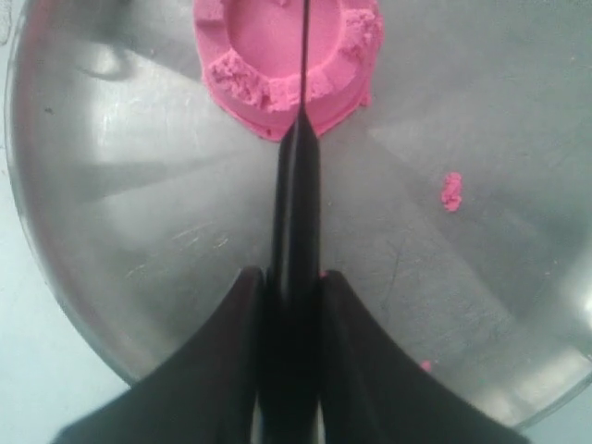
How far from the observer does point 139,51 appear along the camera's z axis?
184mm

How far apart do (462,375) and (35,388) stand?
0.549 feet

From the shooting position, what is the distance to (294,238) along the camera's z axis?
127 millimetres

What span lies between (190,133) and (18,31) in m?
0.081

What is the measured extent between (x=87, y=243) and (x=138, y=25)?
0.089 metres

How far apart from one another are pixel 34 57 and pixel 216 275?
11.4 centimetres

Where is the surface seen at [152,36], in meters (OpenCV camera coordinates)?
(-0.057, -0.066, 0.184)

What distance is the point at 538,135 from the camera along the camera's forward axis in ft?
0.586

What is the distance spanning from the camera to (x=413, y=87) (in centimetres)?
18.2

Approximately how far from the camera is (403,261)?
177 mm

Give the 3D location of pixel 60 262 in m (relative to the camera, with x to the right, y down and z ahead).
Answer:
(-0.091, 0.024, 0.179)

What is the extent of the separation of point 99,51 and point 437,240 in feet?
0.505

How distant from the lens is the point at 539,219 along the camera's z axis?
176 millimetres

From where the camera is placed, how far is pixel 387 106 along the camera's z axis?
0.595 ft

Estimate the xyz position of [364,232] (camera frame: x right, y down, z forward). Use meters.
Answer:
(0.027, 0.012, 0.178)

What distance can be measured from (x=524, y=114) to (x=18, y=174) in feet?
0.655

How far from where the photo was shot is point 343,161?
0.592 feet

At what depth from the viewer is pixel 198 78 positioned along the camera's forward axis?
183 mm
